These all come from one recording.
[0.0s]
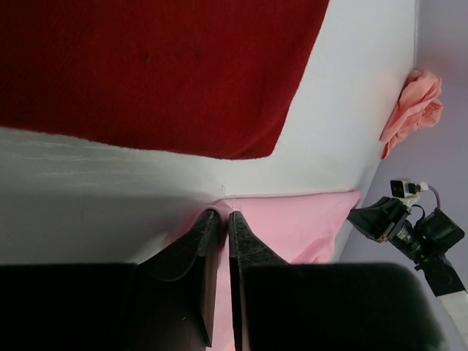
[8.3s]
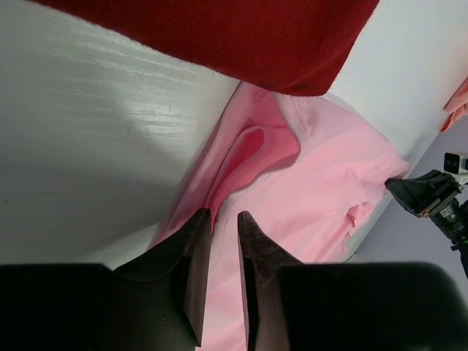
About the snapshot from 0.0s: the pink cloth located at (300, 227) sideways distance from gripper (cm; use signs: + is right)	8
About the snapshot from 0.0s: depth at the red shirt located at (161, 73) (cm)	7
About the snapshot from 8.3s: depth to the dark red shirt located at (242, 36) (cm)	8
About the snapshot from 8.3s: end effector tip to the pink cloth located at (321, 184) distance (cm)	14
